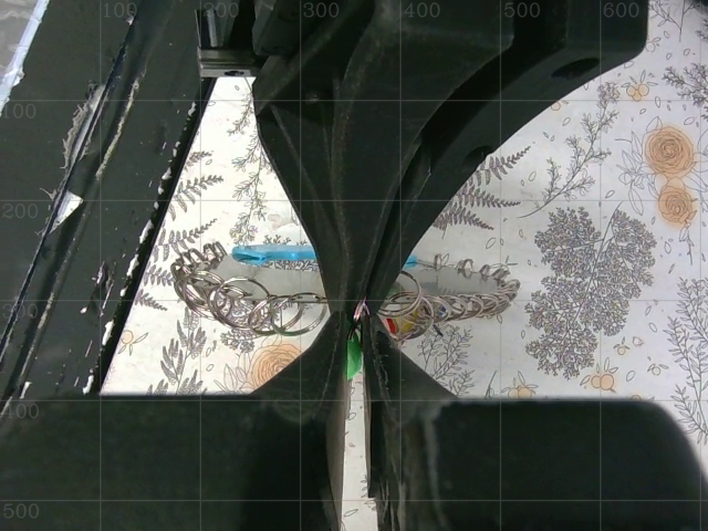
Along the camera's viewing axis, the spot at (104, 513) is 29 mm out.
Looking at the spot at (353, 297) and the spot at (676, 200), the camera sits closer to the spot at (353, 297).
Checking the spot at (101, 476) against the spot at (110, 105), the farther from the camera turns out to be the spot at (110, 105).
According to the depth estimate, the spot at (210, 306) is 285 mm from the camera.
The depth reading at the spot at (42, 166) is 288 mm.
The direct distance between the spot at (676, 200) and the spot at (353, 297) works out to 301 mm.
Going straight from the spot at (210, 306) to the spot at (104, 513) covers 268 mm.
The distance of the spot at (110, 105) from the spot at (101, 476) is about 335 mm.
